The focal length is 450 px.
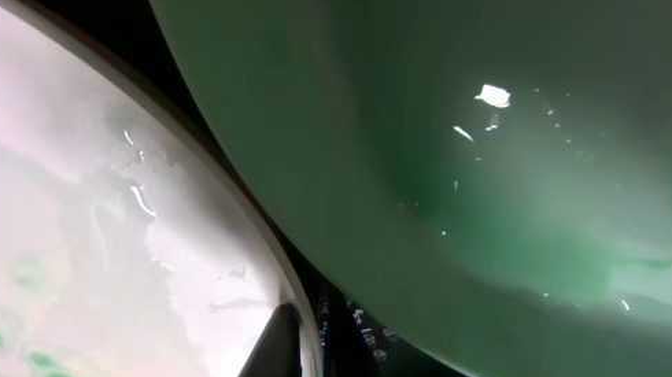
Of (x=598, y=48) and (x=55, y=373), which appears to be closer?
(x=598, y=48)

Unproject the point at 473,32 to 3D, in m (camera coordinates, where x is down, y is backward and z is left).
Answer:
(-0.021, -0.061, -0.019)

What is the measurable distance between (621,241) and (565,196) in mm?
15

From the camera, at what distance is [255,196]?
0.250 ft

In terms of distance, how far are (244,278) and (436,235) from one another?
0.04 meters

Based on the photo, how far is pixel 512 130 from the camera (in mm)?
68

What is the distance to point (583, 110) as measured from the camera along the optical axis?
0.07 meters

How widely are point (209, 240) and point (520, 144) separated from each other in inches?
2.23

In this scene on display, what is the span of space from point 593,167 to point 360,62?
40 mm

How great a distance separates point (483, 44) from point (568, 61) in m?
0.01

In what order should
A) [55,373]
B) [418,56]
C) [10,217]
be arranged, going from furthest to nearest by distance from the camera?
[55,373]
[10,217]
[418,56]

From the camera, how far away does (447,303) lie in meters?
0.08

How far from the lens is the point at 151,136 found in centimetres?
7.2

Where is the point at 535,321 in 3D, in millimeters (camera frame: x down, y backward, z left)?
(25, -87, -37)

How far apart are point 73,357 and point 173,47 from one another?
9.0 centimetres

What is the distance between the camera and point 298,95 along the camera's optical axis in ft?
0.22

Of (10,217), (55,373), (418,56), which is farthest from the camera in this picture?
(55,373)

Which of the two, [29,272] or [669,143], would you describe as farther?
[29,272]

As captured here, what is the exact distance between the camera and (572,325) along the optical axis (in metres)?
0.09

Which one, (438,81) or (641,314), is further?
(641,314)

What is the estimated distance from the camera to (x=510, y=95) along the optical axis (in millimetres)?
65

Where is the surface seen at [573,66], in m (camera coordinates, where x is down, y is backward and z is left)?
(-0.017, -0.064, -0.033)

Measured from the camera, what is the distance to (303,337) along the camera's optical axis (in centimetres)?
7.7
